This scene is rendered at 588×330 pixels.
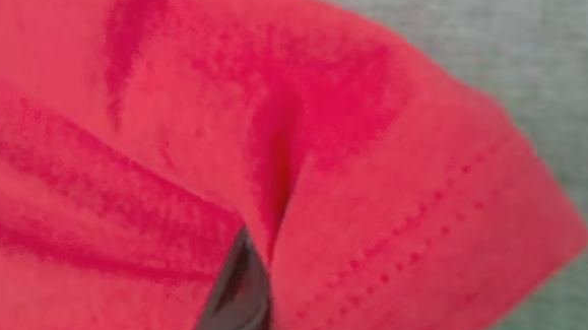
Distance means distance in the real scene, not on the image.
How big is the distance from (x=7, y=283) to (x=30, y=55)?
0.187ft

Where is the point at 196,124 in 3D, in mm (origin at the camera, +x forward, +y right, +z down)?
(109, -21, -9)

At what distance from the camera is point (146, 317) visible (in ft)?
0.370

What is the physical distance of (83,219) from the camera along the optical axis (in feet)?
0.391

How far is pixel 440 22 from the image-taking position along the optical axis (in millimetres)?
104

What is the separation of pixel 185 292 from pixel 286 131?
4.4 cm

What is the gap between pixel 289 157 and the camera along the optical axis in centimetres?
10.2

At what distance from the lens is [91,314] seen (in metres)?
0.116

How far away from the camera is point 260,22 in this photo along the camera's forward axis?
10.6 cm

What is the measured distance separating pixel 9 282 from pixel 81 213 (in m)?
0.026

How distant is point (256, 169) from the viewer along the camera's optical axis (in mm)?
103

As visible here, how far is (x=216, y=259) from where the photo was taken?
110mm

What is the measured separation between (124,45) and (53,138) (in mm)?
31

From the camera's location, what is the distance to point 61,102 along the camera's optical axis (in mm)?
119

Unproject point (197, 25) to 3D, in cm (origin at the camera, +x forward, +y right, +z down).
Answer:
(11.2, -2.1, -3.1)

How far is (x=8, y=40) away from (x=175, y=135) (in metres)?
0.052

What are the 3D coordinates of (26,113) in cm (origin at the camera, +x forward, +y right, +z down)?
(12.7, -6.9, -1.4)

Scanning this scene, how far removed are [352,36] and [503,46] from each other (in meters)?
0.030
